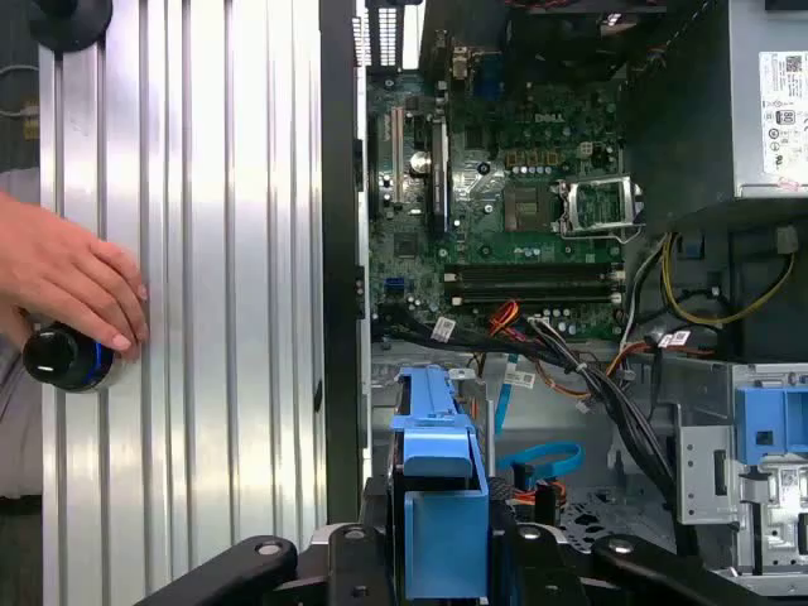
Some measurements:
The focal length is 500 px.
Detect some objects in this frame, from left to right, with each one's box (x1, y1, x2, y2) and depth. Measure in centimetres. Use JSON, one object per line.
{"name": "green motherboard", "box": [367, 73, 622, 340], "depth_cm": 45.2}
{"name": "black cable bundle", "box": [380, 306, 697, 556], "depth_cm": 35.1}
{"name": "metal power supply", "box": [622, 0, 808, 231], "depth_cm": 33.1}

